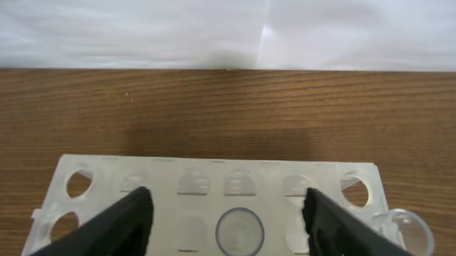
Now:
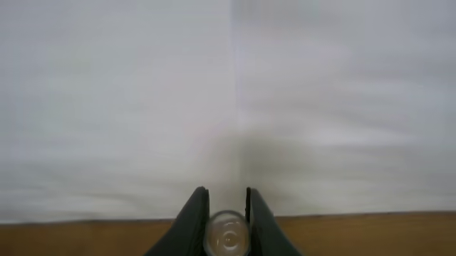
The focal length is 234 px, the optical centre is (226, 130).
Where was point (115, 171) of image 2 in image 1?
out of view
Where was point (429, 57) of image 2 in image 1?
out of view
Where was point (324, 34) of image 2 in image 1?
out of view
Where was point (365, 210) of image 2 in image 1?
out of view
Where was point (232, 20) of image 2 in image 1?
out of view
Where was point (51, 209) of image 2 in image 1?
out of view
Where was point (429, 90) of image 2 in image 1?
out of view
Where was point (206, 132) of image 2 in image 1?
out of view
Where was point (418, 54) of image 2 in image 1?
out of view
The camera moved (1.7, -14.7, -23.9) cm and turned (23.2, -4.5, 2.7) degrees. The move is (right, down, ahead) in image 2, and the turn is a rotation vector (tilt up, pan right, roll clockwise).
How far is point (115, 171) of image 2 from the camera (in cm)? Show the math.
In image 1: out of view, so can't triangulate
Depth by eye: about 43.2 cm
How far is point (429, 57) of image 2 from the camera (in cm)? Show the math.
In image 1: out of view, so can't triangulate
Depth by eye: about 27.7 cm
